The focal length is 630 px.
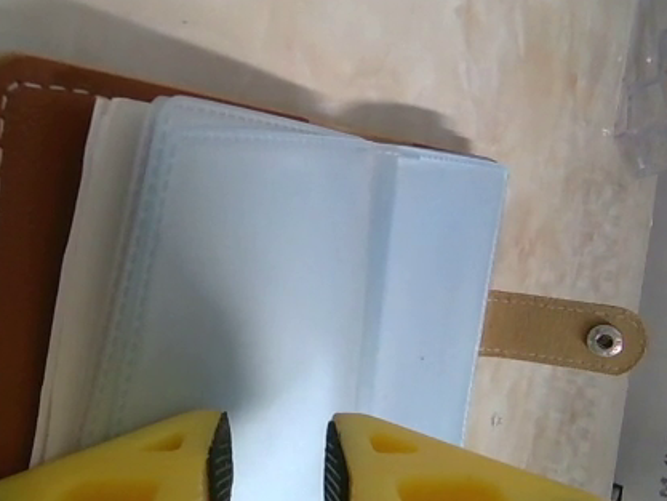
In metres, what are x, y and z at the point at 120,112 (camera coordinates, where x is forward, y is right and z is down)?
(0.073, -0.026, -0.017)

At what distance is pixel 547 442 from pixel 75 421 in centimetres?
32.8

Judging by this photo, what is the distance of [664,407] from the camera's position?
0.688 meters

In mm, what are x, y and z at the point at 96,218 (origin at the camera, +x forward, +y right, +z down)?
(74, -29, -4)

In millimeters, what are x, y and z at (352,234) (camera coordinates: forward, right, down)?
(120, 3, -3)

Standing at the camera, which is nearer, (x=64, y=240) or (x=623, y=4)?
(x=64, y=240)

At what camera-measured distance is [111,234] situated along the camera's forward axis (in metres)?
0.076

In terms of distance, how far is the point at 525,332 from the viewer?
0.199 meters

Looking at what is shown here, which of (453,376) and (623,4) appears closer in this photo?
(453,376)

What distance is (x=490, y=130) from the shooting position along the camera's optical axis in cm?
20.7

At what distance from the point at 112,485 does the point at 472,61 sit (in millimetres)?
156

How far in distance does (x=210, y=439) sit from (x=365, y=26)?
91mm

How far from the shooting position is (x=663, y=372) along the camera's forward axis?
68.7 cm

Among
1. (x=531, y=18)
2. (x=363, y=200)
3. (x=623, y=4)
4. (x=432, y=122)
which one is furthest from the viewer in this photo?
(x=623, y=4)

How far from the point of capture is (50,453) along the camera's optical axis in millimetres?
75

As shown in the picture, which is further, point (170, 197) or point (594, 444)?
point (594, 444)

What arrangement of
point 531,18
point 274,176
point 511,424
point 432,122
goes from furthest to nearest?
point 511,424
point 531,18
point 432,122
point 274,176

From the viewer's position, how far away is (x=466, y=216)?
16.5cm

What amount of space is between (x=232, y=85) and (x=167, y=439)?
55 mm

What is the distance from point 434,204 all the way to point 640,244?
48.7 centimetres

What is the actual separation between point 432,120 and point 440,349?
6.0 centimetres

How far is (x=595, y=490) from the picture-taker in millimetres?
553

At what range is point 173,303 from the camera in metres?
0.085
